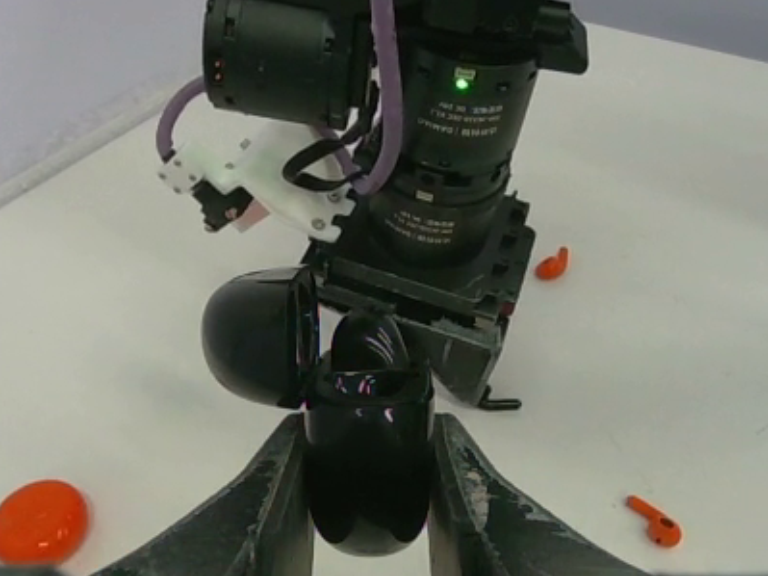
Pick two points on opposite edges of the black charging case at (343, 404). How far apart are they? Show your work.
Real size ≈ 5.0 cm
Edge pixels: (256, 273), (424, 524)
Size in the image = √((424 - 256)² + (524 - 273)²) = 302 px
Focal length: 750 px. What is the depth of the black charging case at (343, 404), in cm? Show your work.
Depth = focal length × real size / size in the image = 750 × 5.0 / 302 = 12.4 cm
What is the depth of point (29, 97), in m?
0.602
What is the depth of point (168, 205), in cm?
58.9
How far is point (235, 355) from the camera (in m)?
0.121
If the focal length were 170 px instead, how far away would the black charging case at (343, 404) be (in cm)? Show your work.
Depth = focal length × real size / size in the image = 170 × 5.0 / 302 = 2.8 cm
